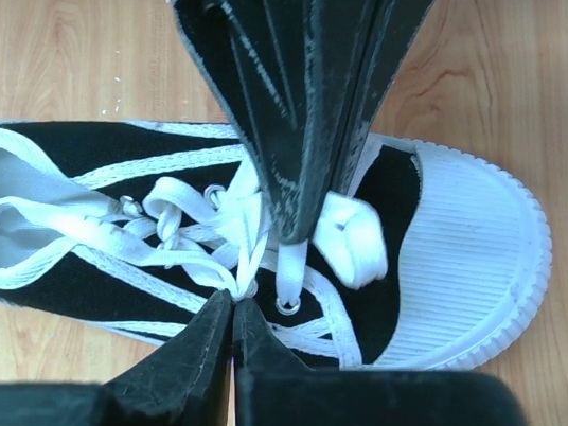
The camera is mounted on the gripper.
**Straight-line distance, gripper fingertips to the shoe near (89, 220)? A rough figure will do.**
roughly 5 centimeters

